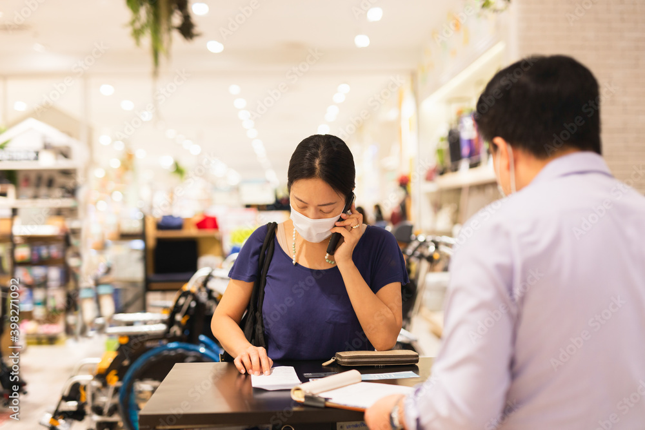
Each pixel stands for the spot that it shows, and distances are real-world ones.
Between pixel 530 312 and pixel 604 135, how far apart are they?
390 cm

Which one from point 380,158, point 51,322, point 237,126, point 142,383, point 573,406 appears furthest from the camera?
point 237,126

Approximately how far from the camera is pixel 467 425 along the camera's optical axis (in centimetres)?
86

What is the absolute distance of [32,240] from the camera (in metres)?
6.54

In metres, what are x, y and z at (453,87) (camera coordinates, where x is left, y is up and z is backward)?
(-1.64, 1.61, -6.39)

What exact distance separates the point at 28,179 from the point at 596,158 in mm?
7150

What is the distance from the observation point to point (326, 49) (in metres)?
7.00

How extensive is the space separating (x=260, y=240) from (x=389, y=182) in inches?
322

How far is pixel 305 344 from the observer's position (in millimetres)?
1719

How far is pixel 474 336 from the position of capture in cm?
85

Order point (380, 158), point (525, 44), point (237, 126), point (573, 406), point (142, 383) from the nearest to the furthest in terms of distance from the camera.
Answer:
point (573, 406) < point (142, 383) < point (525, 44) < point (380, 158) < point (237, 126)

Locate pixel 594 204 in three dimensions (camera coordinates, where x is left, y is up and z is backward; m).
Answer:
(-0.46, 0.02, -0.86)

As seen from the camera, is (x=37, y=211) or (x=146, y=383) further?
(x=37, y=211)

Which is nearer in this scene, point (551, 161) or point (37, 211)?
point (551, 161)

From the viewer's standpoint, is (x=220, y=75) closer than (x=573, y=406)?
No

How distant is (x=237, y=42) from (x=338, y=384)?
6.17 meters

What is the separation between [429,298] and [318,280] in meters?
4.77

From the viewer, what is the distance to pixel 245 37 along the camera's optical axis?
654cm

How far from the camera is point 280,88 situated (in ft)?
28.8

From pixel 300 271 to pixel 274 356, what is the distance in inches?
11.9

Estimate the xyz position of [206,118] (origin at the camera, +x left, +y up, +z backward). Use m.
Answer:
(2.68, 2.23, -11.76)

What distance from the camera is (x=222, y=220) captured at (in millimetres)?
6961

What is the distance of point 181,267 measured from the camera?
20.5ft
